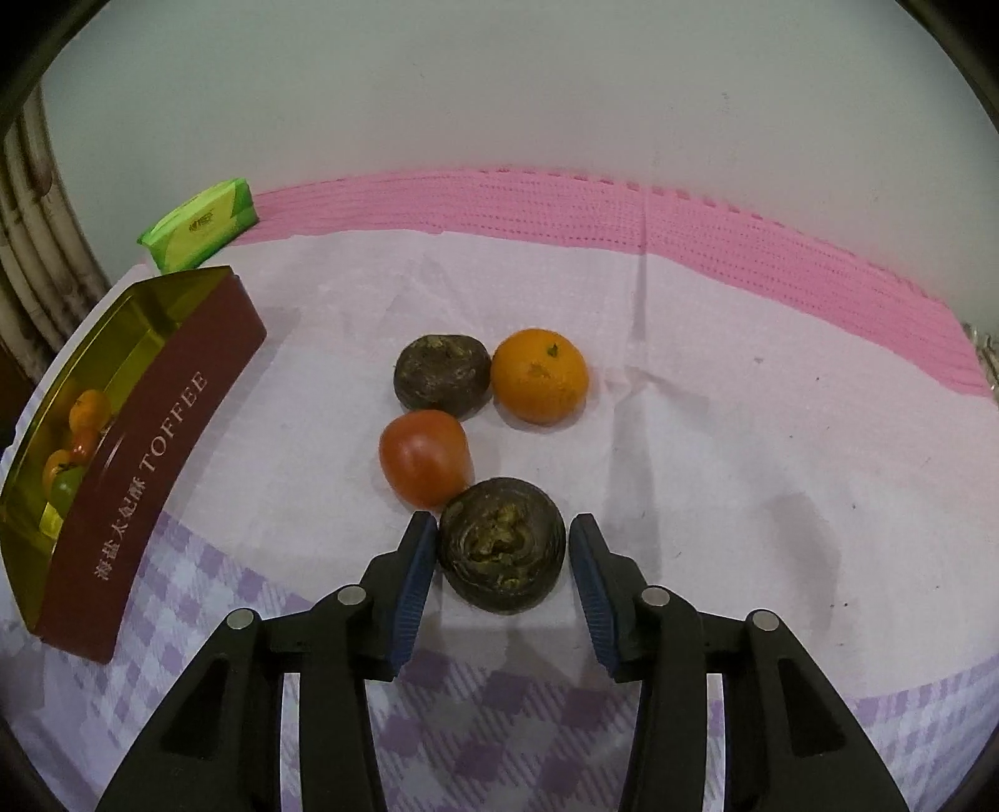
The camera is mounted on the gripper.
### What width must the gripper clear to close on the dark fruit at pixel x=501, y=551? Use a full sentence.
The dark fruit at pixel x=501, y=551 has a width of 0.036 m.

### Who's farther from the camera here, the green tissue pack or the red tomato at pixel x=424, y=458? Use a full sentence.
Seen from the camera, of the green tissue pack and the red tomato at pixel x=424, y=458 the further one is the green tissue pack.

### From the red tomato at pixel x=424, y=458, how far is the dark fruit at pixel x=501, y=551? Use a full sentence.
The vector from the red tomato at pixel x=424, y=458 to the dark fruit at pixel x=501, y=551 has a length of 0.041 m.

